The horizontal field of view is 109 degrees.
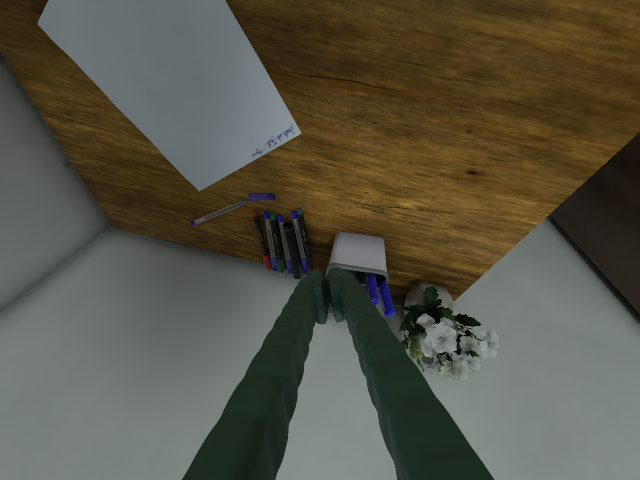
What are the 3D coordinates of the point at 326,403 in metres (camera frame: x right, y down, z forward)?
(0.009, 0.231, 0.327)

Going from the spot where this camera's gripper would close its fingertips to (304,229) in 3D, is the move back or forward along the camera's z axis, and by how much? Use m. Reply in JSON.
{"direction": "forward", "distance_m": 0.149}

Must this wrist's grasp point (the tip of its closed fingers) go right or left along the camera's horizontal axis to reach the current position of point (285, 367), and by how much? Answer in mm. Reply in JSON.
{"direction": "left", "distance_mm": 24}

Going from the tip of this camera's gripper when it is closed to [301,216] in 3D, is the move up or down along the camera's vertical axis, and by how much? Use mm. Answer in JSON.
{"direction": "up", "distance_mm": 86}

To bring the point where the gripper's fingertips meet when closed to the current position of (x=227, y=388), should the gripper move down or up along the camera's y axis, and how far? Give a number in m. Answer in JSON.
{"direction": "down", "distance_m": 0.156}

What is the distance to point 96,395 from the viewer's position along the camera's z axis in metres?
0.294

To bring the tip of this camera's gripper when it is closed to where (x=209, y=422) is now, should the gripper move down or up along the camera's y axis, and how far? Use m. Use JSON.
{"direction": "down", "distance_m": 0.181}

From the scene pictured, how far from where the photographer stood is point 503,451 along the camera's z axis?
1.050ft

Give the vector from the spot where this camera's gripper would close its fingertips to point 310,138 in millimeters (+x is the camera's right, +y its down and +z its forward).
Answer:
(-20, -175, 56)

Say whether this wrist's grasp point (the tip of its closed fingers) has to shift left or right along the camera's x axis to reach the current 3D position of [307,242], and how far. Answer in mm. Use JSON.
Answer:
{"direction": "left", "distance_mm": 30}

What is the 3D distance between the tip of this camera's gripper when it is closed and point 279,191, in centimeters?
18.3

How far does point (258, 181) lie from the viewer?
34.0 cm

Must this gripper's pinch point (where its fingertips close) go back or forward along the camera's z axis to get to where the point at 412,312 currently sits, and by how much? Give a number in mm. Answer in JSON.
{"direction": "forward", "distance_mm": 120}

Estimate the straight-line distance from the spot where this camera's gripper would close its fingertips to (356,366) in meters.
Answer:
0.212

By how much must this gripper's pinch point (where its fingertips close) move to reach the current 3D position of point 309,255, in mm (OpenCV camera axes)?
(-27, -22, 189)

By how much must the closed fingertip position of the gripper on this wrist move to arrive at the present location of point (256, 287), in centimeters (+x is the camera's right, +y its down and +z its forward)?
(-12.8, 4.0, 21.0)

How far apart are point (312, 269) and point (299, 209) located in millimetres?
137

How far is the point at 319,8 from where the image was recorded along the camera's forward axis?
20.5cm
